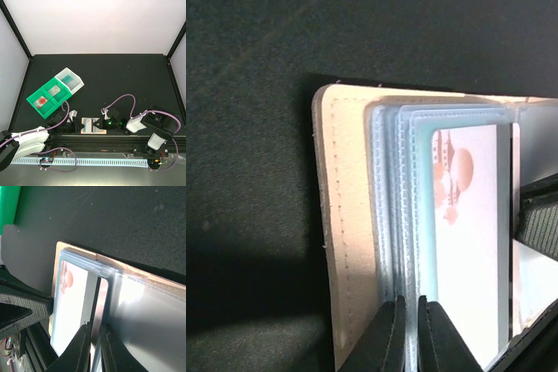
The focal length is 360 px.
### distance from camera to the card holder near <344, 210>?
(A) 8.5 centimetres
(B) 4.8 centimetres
(A) 8.5 centimetres

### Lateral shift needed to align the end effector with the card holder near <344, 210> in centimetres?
left by 1.6 centimetres

